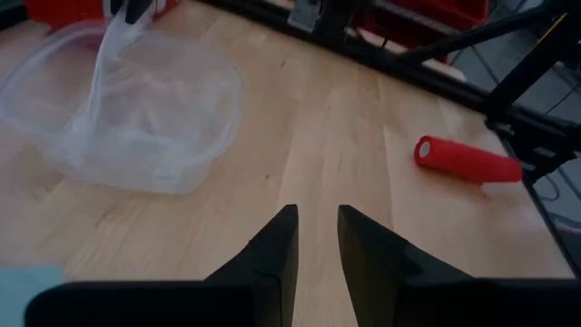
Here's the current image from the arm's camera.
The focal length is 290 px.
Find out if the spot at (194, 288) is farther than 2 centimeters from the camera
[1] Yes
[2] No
1

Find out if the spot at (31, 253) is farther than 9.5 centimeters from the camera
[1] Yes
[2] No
1

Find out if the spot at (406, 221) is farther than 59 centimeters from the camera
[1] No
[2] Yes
1

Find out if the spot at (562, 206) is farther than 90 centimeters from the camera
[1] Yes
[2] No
1

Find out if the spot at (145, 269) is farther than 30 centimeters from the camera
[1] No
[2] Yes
1

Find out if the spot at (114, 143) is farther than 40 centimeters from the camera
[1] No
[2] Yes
1

